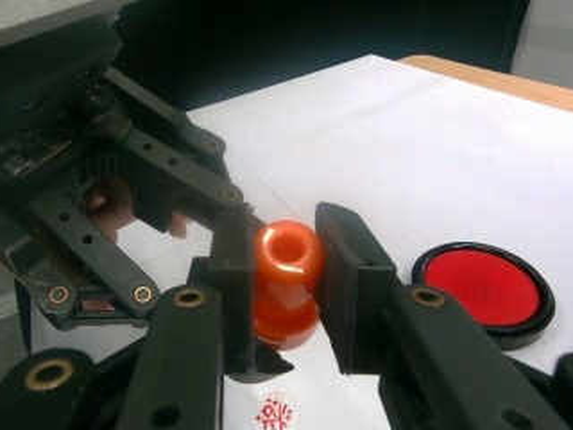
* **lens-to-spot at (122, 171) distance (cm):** 13.2
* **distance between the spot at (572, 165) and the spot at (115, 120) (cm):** 34.9
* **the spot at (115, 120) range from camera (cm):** 11.9
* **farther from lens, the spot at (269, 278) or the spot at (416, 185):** spot at (416, 185)
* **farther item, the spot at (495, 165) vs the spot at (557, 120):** spot at (557, 120)
